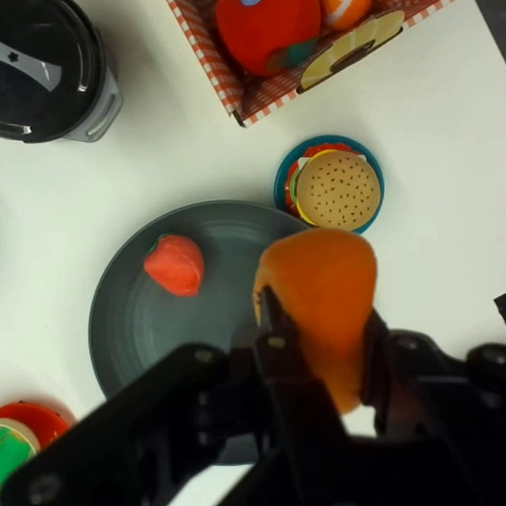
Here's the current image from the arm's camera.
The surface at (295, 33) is 8 cm above the work surface.
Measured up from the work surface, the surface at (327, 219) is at 6 cm.
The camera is 48 cm above the work surface.
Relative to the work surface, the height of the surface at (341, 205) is 6 cm.
